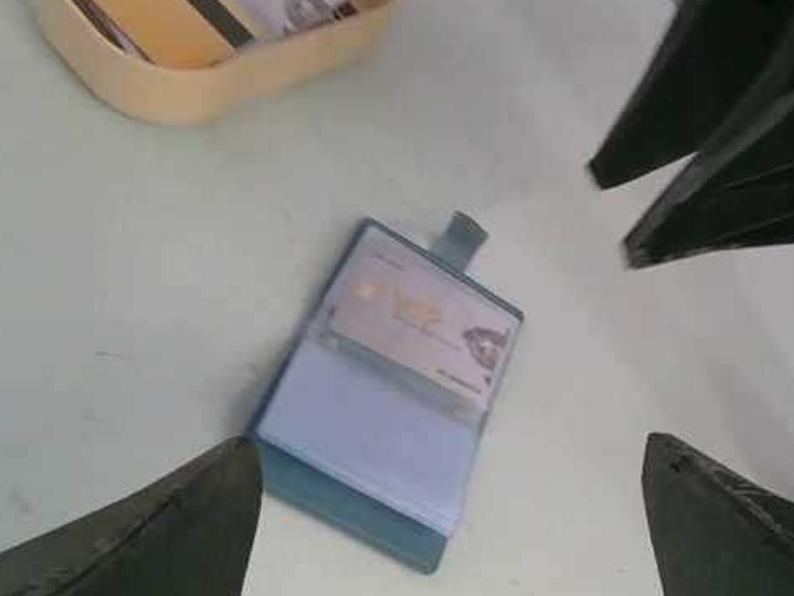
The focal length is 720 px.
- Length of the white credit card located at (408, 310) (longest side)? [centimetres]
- 9.3 centimetres or so.
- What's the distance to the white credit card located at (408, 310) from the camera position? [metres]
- Roughly 0.354 metres from the viewpoint.
